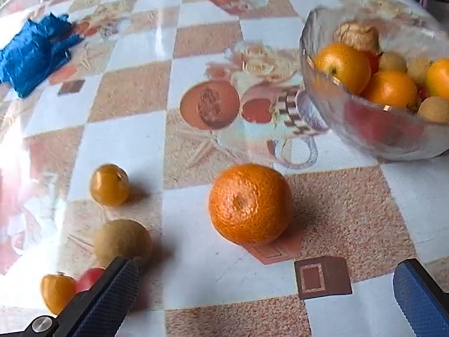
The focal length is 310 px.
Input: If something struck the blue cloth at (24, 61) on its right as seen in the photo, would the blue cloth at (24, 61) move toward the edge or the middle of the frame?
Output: the edge
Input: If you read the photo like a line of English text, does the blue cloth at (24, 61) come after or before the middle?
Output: before
